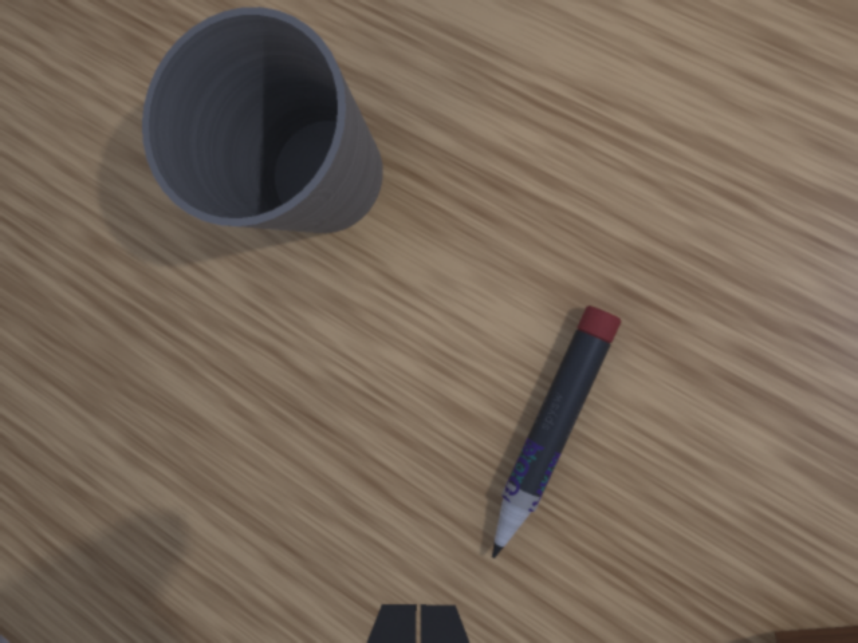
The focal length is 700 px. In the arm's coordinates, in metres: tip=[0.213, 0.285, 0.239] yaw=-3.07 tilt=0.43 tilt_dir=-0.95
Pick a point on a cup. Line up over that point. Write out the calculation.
Cup: at (259, 127)
Spot straight below the gripper: (510, 482)
Gap right in the picture ≈ -0.119 m
Gap up in the picture ≈ 0.164 m
Picture right, in the arm's axes = (cos(yaw), sin(yaw)) = (cos(-3.07), sin(-3.07)) = (-0.997, -0.072)
Picture up, in the arm's axes = (-sin(yaw), cos(yaw)) = (0.072, -0.997)
Move = gap right × picture right + gap up × picture up = -0.119 × (-0.997, -0.072) + 0.164 × (0.072, -0.997) = (0.130, -0.155) m
Goal = tip + move = (0.213, 0.285) + (0.130, -0.155) = (0.343, 0.130) m
Length of the move = √(0.130² + (-0.155)²) = 0.202 m
Lined up already (within 0.02 m)? 0.202 ≥ 0.02, so no
